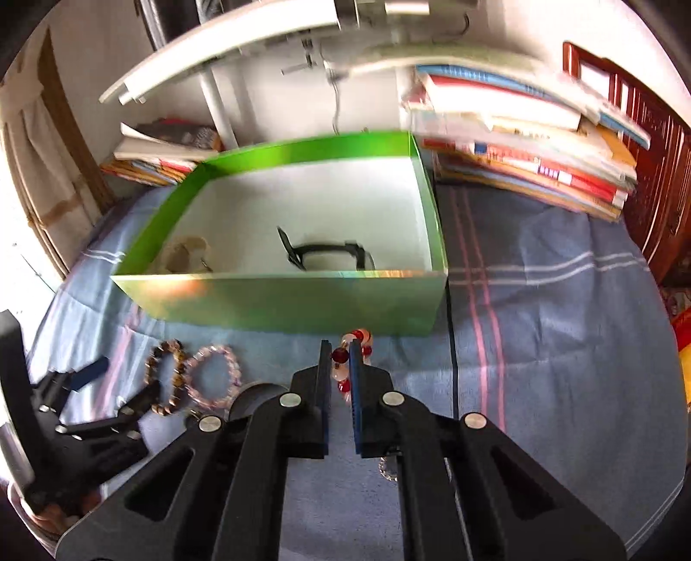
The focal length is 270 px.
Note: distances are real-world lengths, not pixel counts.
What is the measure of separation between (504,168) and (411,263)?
186 millimetres

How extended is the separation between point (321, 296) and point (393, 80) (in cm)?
44.2

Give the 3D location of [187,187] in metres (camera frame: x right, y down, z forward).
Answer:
(-0.193, -0.117, 0.279)

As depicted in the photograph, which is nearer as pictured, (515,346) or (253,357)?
(515,346)

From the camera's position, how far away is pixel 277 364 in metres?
0.190

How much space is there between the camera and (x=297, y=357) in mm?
192

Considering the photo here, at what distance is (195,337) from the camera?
0.702ft

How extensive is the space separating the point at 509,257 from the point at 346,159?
207mm

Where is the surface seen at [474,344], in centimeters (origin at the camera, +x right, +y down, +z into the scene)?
(9.7, 4.6, 17.2)

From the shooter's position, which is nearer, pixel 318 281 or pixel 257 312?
pixel 318 281

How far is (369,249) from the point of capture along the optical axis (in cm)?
24.7

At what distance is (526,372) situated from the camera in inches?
5.87

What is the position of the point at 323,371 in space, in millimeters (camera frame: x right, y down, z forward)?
(-7, 34, 96)

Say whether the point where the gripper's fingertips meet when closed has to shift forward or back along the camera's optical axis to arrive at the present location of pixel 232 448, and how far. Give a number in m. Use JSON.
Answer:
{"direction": "back", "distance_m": 0.067}

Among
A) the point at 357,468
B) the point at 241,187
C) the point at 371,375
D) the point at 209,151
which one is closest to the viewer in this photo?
the point at 371,375

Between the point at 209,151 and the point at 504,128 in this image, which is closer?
the point at 504,128

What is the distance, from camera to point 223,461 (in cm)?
5.7

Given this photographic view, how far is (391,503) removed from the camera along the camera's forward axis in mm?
117

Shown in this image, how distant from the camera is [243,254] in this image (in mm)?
267

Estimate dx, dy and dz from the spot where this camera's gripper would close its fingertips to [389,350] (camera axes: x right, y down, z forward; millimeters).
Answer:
(34, 14, 56)

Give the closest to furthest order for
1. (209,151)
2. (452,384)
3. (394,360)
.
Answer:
(452,384) < (394,360) < (209,151)

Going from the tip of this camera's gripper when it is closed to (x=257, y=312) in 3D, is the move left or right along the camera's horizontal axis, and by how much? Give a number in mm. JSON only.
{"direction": "left", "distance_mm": 61}

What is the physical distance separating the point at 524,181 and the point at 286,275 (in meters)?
0.297

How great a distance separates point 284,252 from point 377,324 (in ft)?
0.427

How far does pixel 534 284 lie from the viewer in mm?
189

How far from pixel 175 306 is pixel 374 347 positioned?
16.8 cm

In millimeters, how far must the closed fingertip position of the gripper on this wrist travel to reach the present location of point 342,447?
73
